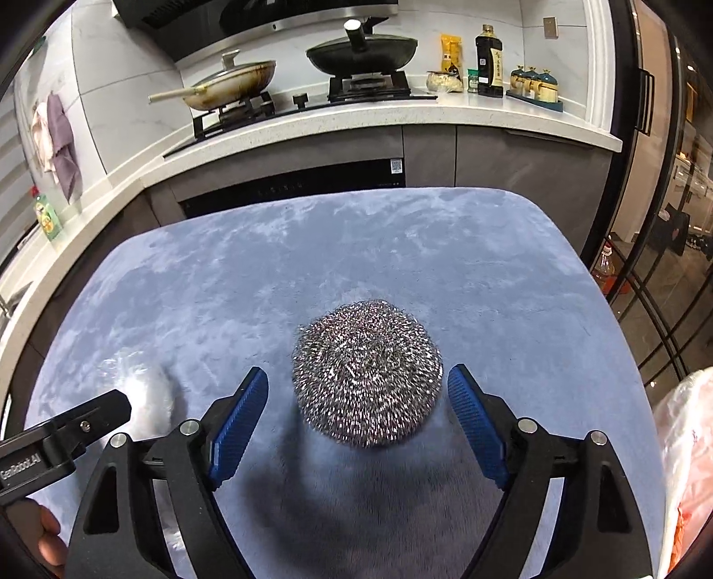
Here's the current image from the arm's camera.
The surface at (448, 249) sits 22.8 centimetres from the camera.
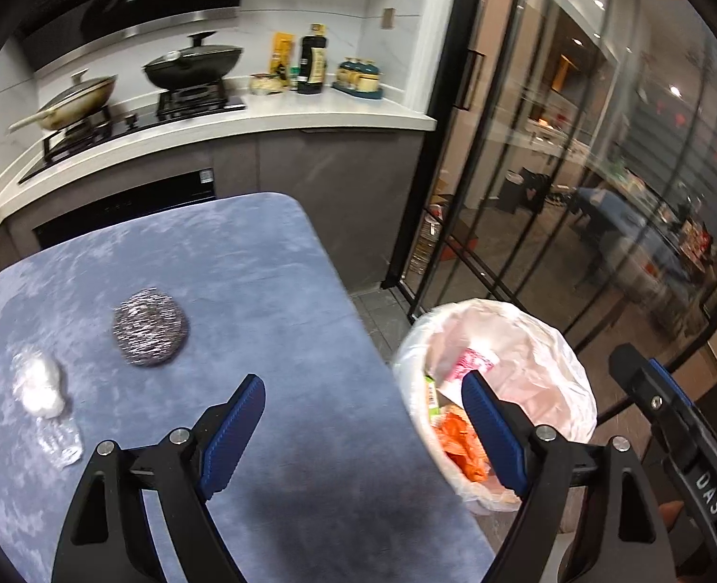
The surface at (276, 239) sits 36.4 centimetres from the camera.
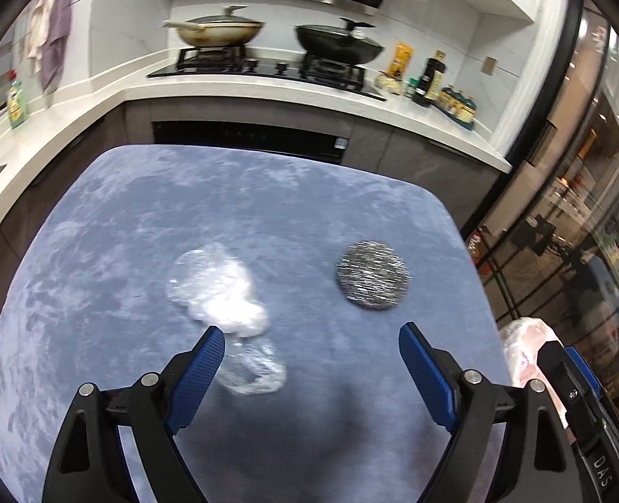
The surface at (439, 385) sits 6.8 centimetres from the camera.
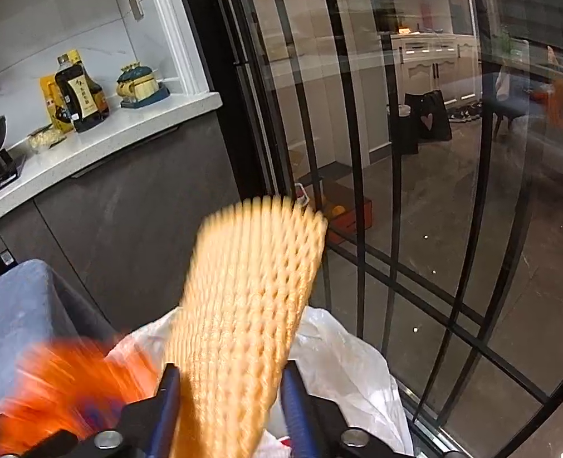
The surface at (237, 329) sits 12.1 centimetres from the camera.
